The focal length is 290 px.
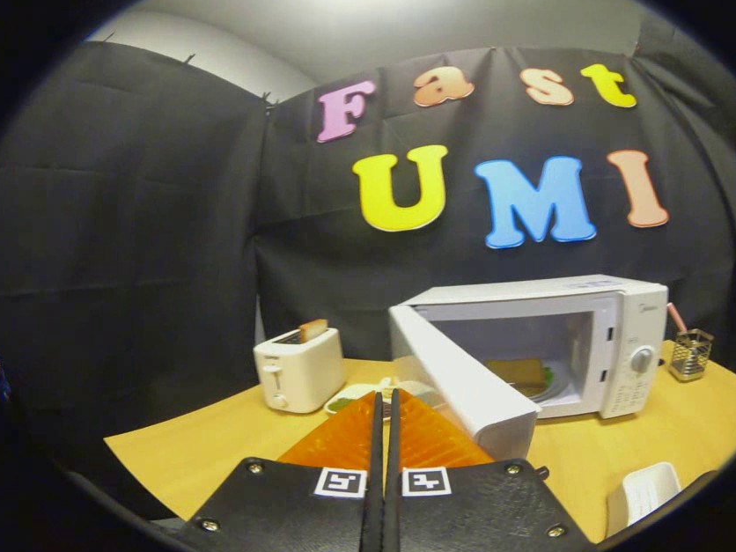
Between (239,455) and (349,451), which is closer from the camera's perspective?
(349,451)

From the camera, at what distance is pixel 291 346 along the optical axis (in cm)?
54.4

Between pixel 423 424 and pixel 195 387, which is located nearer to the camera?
pixel 423 424

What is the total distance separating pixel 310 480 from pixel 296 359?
0.488m

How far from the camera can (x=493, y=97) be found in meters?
0.728

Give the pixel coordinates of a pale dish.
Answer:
(349, 398)

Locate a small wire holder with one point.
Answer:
[691,354]

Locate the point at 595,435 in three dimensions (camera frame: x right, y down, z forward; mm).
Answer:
(330, 275, 259)

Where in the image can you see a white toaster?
(298, 368)

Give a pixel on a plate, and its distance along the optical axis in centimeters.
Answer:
(552, 386), 38.8 centimeters

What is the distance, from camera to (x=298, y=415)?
0.529 m

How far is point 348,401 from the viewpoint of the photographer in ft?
1.856

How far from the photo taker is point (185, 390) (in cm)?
74.3

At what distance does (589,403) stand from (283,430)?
1.761ft

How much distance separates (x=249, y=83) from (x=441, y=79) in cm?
138.5

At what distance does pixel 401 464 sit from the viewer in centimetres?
7.8

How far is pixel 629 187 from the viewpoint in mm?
552

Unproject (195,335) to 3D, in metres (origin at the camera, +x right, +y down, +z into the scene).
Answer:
(-0.582, 0.224, 0.823)

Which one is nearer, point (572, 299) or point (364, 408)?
point (364, 408)

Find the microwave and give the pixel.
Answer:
(596, 338)

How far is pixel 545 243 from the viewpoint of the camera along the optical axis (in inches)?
27.32

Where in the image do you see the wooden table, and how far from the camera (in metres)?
(217, 452), 0.358 metres

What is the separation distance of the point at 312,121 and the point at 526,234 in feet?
3.175
